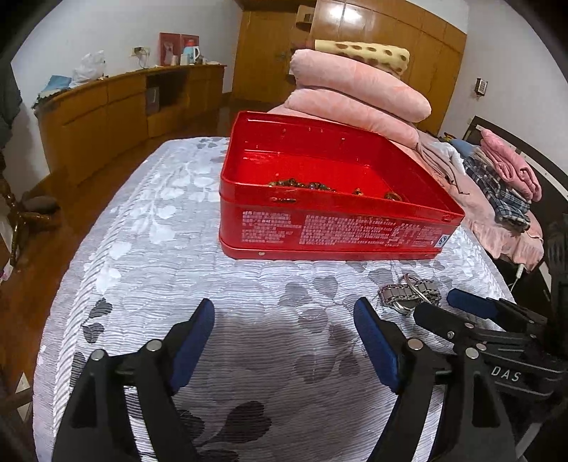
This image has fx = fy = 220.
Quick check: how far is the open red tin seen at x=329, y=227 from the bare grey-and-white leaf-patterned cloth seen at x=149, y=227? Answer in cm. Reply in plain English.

Between the open red tin seen at x=329, y=227 and the bare grey-and-white leaf-patterned cloth seen at x=149, y=227, the distance is 16.3 cm.

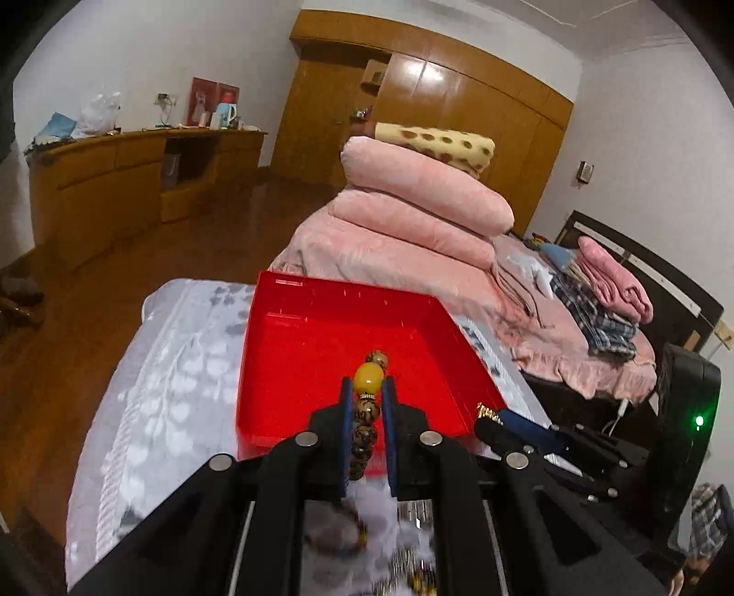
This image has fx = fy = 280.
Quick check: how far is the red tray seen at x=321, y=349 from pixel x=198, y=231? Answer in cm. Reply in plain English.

Between the red tray seen at x=321, y=349 and pixel x=198, y=231, the distance is 163.9 cm.

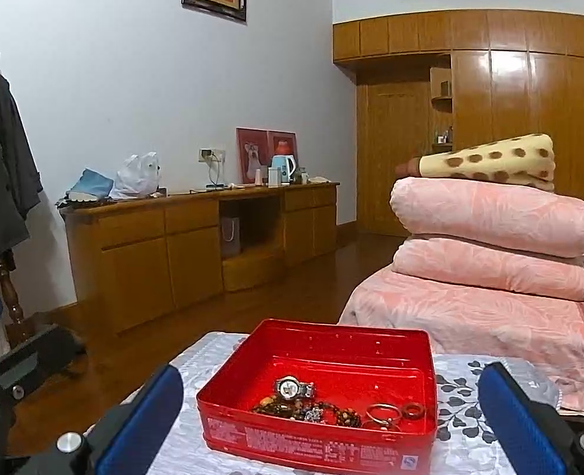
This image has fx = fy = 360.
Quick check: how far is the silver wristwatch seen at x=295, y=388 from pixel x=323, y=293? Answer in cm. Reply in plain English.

Between the silver wristwatch seen at x=295, y=388 and pixel x=323, y=293, the distance is 182.0 cm.

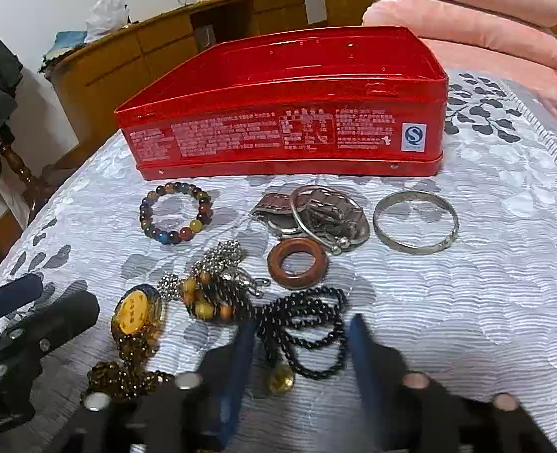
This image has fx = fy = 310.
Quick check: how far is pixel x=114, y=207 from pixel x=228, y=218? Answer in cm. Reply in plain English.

Between pixel x=114, y=207 and pixel x=228, y=218, the distance is 11.7 cm.

